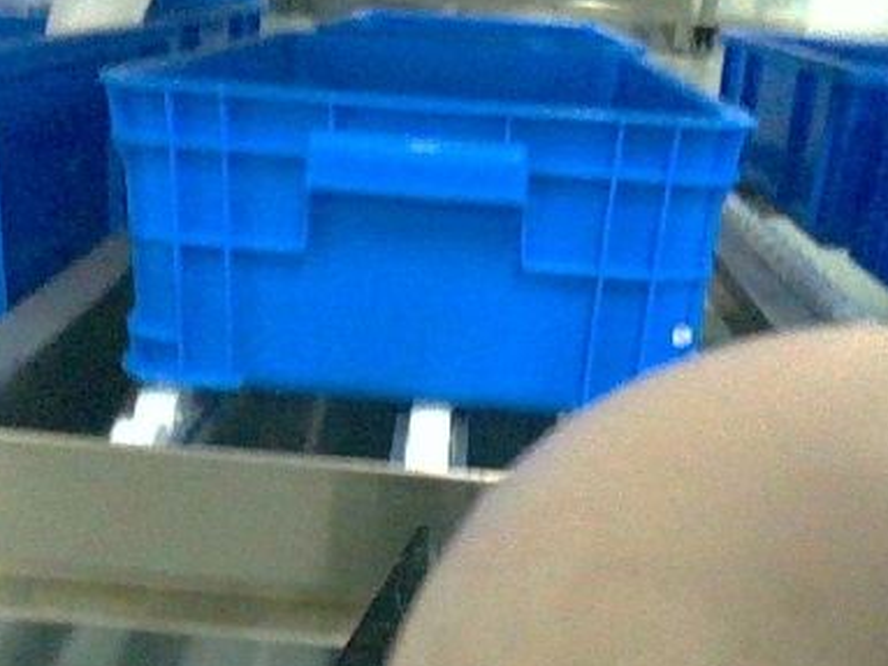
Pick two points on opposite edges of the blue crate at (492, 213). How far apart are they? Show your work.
True size ≈ 29.7 cm
Opposite edges: (128, 189), (718, 228)
Apparent size = sqrt((718 - 128)^2 + (228 - 189)^2) = 591 px
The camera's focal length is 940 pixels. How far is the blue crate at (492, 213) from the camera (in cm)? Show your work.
Distance from the camera = focal length * true size / apparent size = 940 * 29.7 / 591 = 47.2 cm
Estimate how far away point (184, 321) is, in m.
0.499
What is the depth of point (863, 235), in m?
0.845
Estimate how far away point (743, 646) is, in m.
0.061
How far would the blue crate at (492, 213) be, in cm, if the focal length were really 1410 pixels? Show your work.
Distance from the camera = focal length * true size / apparent size = 1410 * 29.7 / 591 = 70.9 cm
